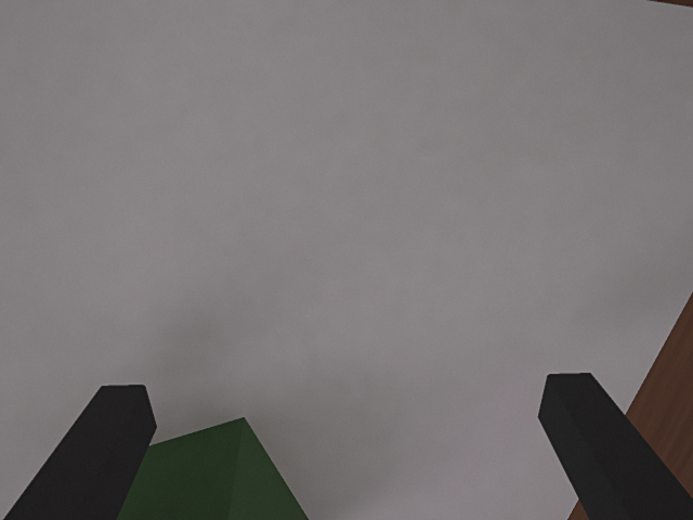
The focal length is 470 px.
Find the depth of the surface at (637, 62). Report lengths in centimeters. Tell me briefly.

Somewhere near 7.4 centimeters.

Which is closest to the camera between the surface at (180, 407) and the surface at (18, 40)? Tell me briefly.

It's the surface at (18, 40).

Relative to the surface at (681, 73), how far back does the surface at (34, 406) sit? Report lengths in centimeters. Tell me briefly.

My estimate is 2.3 centimeters.

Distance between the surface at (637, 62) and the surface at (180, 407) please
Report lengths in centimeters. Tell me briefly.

Just about 10.6 centimeters.

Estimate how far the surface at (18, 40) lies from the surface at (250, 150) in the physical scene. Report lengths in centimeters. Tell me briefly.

Estimated: 3.5 centimeters.

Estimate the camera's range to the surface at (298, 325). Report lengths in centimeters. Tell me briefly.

Somewhere near 9.3 centimeters.

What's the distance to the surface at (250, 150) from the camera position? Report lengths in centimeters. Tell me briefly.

Maybe 7.6 centimeters.

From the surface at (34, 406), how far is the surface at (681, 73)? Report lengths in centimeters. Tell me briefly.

Roughly 13.5 centimeters in a straight line.

